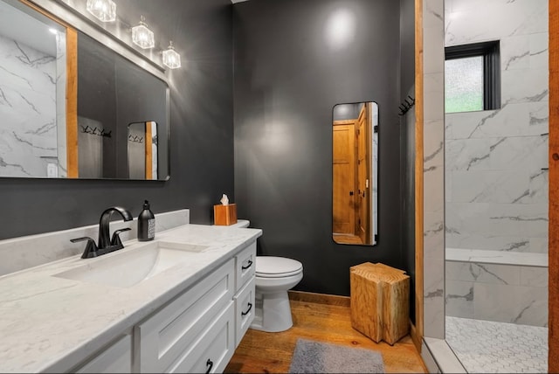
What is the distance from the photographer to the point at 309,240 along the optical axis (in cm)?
215

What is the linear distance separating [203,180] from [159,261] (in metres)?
0.85

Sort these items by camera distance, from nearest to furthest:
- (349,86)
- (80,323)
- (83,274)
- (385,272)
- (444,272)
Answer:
(80,323) < (83,274) < (444,272) < (385,272) < (349,86)

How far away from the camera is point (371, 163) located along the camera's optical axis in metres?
2.03

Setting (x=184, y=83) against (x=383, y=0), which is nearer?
(x=184, y=83)

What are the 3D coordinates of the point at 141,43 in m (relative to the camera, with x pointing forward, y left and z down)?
(1.28, 0.72, -0.75)

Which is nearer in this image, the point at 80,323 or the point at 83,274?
the point at 80,323

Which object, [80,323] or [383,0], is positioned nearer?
[80,323]

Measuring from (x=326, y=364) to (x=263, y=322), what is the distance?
1.70ft

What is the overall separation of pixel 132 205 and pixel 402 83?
2.04 m

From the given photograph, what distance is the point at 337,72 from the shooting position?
2.09 m

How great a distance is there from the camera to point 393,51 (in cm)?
199

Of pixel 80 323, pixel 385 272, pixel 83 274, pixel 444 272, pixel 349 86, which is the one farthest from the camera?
pixel 349 86

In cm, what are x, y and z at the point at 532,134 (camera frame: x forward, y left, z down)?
(186, -191, -40)

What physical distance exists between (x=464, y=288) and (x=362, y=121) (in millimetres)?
1437

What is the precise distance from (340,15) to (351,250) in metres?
1.98

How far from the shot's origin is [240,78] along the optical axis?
2311 millimetres

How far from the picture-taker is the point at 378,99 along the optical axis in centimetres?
202

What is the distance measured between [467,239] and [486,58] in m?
1.50

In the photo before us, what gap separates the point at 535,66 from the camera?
6.04 ft

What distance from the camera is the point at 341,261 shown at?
82.2 inches

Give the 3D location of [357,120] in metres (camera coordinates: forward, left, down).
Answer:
(2.06, -0.65, -0.56)

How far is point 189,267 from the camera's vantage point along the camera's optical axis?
0.78m
